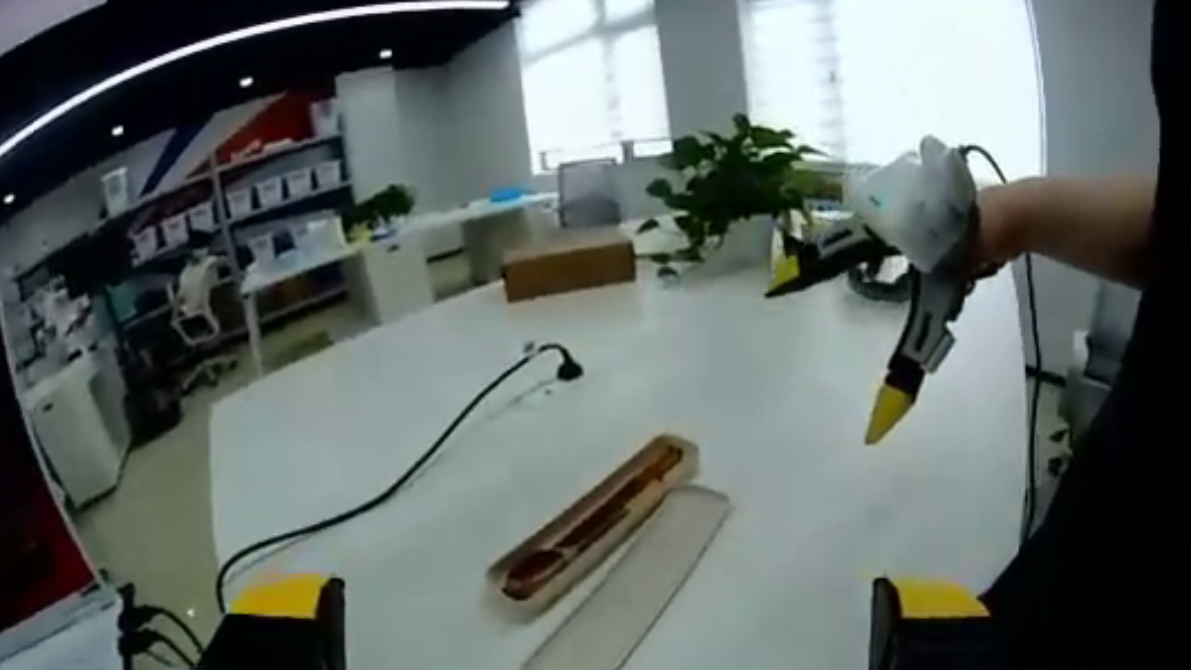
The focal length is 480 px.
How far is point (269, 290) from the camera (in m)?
3.634
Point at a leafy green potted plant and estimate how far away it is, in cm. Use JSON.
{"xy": [739, 182], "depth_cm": 101.9}
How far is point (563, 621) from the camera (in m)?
0.318
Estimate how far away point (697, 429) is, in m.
0.530
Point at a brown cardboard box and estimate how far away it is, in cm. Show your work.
Position in the image: (576, 261)
Edges: (504, 273), (632, 249)
Span in pixels = √((632 - 504)² + (273 - 249)²) = 130 px
Real span ≈ 28.7 cm
Distance = focal length · real span / span in pixels = 480 · 28.7 / 130 = 106.0 cm
